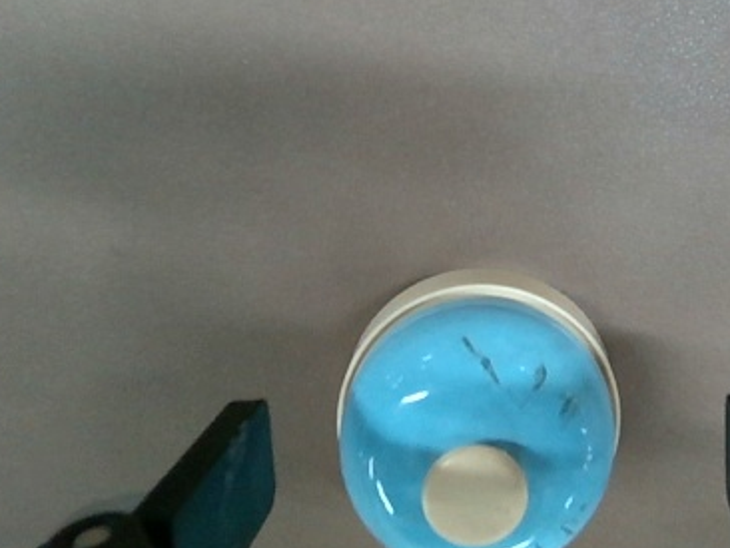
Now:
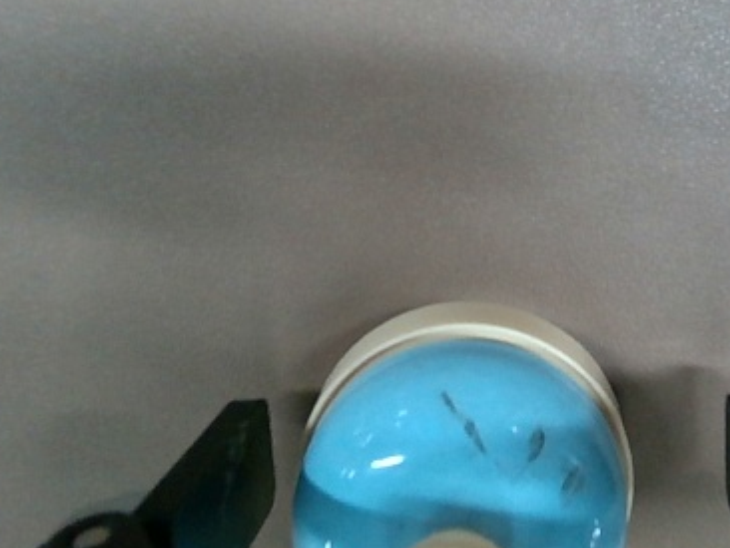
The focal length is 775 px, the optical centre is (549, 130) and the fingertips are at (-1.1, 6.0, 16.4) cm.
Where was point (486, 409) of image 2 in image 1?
[499, 349]
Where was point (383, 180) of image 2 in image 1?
[407, 167]
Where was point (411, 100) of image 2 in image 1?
[430, 100]
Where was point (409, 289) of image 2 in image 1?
[431, 258]
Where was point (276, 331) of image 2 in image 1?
[314, 296]
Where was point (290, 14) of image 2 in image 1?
[325, 28]
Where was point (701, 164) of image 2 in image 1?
[674, 150]
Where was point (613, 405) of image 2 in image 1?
[603, 353]
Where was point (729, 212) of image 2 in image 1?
[698, 190]
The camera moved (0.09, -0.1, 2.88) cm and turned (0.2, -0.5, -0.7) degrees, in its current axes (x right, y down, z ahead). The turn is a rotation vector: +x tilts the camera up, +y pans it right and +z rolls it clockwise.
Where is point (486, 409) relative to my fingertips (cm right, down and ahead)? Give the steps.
In image 1: (499, 349)
Lens distortion: small
Without the rotation = (499, 349) rotated by (-0.2, 0.5, 0.7) degrees = (503, 351)
Disparity in y = 351 - 409 = -58 px
Pixels from centre = 351 - 130 = 221 px
Depth = (focal length · move down - pixels from centre · move ahead) / disparity = (775 · (-0.1) - 221 · 2.88) / (-58) = (-77.5 - 636.48) / (-58) = -713.98 / (-58) = 12.3 cm
Right of the camera = (x - centre x) · depth / focal length = (486 - 549) · 12.3 / 775 = -1.0 cm
Down from the camera = (y - centre y) · depth / focal length = (409 - 130) · 12.3 / 775 = 4.4 cm
From the fingertips = (right, down, depth) - fingertips = (-1.0, 4.4, 12.3) - (-1.1, 6.0, 16.4) = (0.1, -1.6, -4.1) cm
Between the fingers? no
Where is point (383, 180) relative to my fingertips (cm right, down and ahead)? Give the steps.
In image 1: (407, 167)
Lens distortion: small
Without the rotation = (407, 167) rotated by (-0.2, 0.5, 0.7) degrees = (413, 168)
Disparity in x = 413 - 383 = 30 px
Pixels from centre = 413 - 549 = -136 px
Depth = (focal length · move right - pixels from centre · move ahead) / disparity = (775 · 0.09 - (-136) · 2.88) / 30 = (69.75 - (-391.68)) / 30 = 461.43 / 30 = 15.4 cm
Right of the camera = (x - centre x) · depth / focal length = (383 - 549) · 15.4 / 775 = -3.3 cm
Down from the camera = (y - centre y) · depth / focal length = (180 - 130) · 15.4 / 775 = 1.0 cm
From the fingertips = (right, down, depth) - fingertips = (-3.3, 1.0, 15.4) - (-1.1, 6.0, 16.4) = (-2.2, -5.0, -1.0) cm
Between the fingers? no
